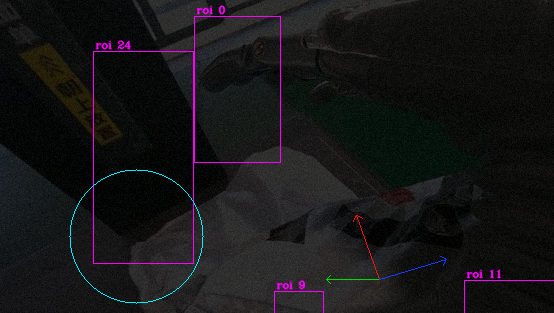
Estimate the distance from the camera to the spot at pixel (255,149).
16.2 inches.
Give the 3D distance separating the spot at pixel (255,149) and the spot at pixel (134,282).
8.4 inches.
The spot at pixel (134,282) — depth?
11.4 inches.
